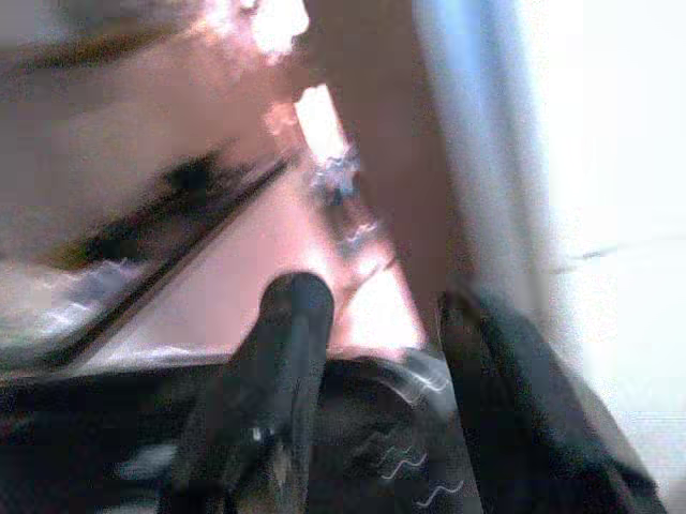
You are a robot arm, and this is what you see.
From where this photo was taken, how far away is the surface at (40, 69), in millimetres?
~851 mm
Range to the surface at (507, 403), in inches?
~2.6 in
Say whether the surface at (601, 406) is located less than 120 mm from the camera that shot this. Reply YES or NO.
YES
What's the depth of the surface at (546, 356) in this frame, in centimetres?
~6.8 cm
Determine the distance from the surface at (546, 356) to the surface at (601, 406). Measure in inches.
~0.4 in
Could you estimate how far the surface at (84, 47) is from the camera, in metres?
~0.827 m
